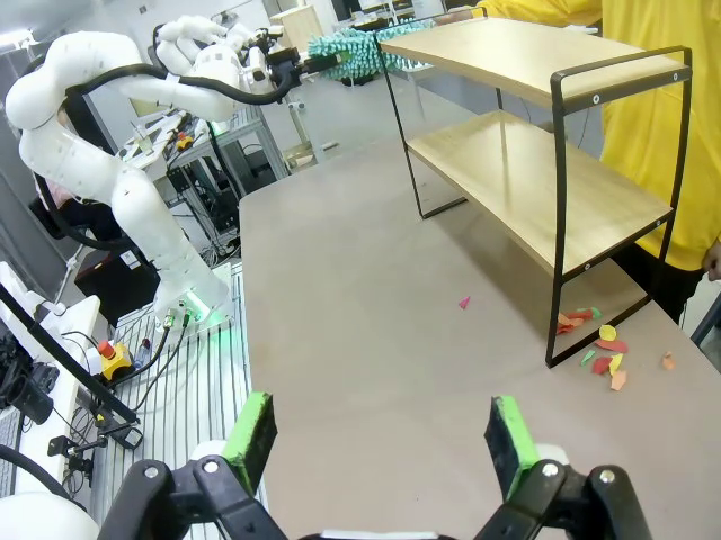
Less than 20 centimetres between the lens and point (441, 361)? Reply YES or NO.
NO
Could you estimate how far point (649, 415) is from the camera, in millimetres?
Approximately 345 millimetres
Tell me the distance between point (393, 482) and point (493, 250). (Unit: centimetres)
Approximately 38.9 centimetres
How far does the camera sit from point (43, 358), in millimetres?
Approximately 1038 millimetres
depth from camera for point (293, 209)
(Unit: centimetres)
Approximately 105.4 centimetres
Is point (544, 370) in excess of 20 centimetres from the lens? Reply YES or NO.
YES
